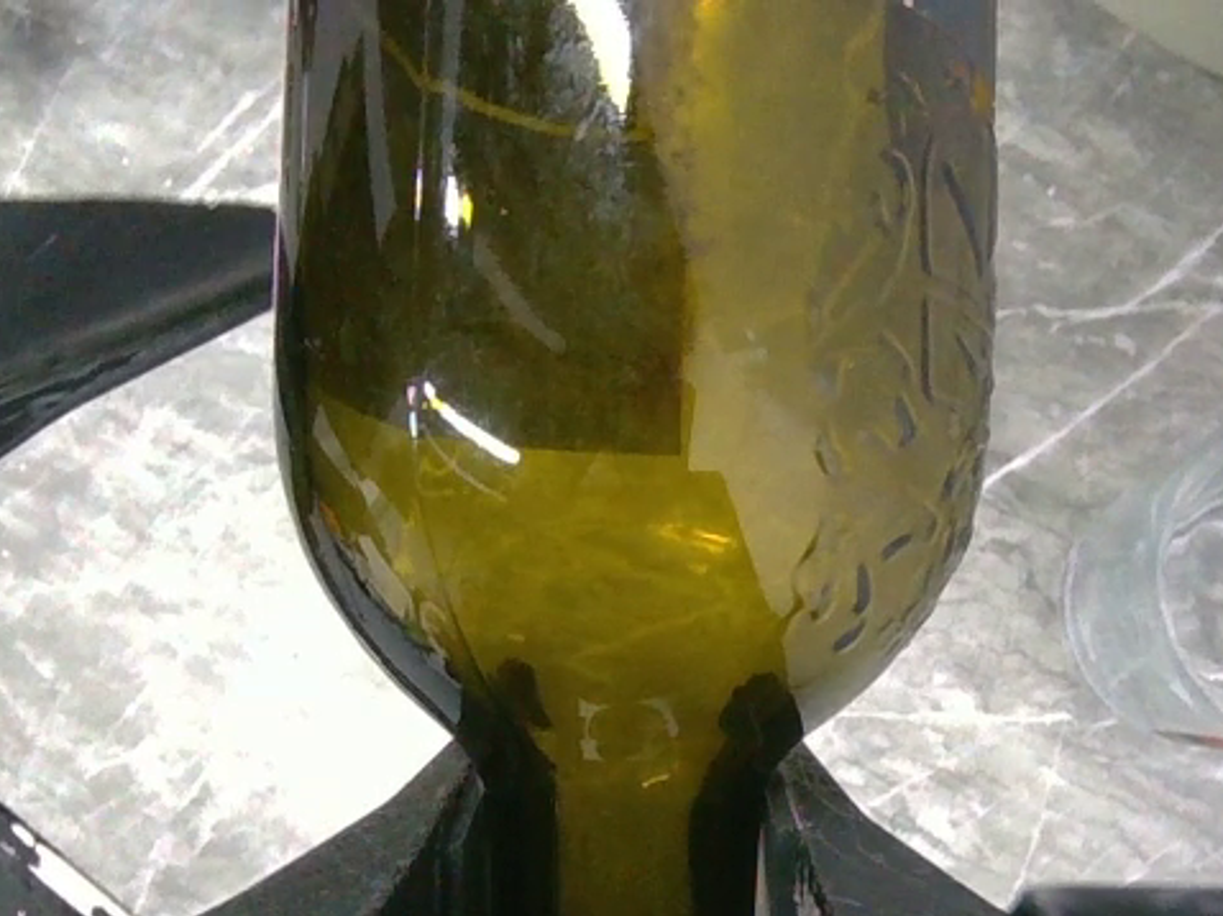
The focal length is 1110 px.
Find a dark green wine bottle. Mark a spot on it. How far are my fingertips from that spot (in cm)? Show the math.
Where the fingertips would meet: at (644, 749), depth ≈ 14.9 cm
Dark green wine bottle: at (633, 262), depth ≈ 9.3 cm
Ahead = object depth - fingertip depth = 9.3 - 14.9 = -5.6 cm
Right of the fingertips ≈ 0.1 cm
Down from the fingertips ≈ -4.8 cm
Total distance = √(ahead² + right² + down²) = √((-5.6)² + 0.1² + (-4.8)²) = 7.4 cm
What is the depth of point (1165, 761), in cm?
38.1
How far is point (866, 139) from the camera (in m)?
0.099
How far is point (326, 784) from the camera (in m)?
0.423
